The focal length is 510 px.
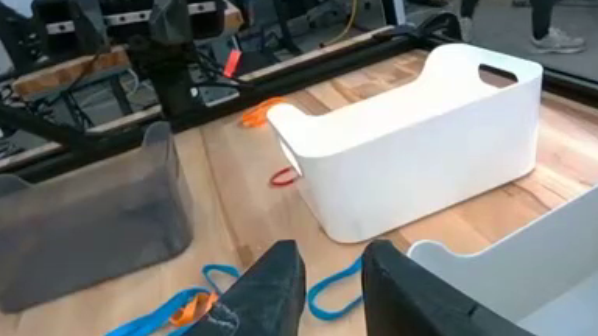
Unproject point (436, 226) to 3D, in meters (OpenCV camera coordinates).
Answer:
(0.101, 0.043, 0.375)

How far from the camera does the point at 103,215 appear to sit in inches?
15.60

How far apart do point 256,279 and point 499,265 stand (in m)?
0.203

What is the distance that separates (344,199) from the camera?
1.180 ft

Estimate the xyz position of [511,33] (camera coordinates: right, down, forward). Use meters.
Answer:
(1.428, -0.905, 3.448)

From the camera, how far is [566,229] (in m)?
0.268

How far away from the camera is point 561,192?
1.216 ft

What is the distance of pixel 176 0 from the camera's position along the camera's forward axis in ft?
1.666

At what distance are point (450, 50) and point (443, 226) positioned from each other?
0.606ft

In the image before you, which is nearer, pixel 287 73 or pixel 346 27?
pixel 287 73

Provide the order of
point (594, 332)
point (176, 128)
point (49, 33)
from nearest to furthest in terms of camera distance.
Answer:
1. point (594, 332)
2. point (49, 33)
3. point (176, 128)

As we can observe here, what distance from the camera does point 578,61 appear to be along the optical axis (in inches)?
110.13

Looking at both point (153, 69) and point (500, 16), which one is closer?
point (153, 69)

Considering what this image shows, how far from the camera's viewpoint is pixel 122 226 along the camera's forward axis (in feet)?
1.327

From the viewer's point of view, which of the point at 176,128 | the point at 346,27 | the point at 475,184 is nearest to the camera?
the point at 475,184

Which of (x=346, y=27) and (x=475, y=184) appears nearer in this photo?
(x=475, y=184)

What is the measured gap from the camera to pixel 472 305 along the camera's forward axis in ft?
0.247

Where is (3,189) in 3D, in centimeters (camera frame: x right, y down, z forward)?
(-29.2, 2.1, 49.7)

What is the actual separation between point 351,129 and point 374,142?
13.9cm

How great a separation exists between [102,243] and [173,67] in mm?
349

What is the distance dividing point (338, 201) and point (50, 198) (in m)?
0.328

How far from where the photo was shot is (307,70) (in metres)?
0.763

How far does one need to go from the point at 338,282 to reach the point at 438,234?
81mm
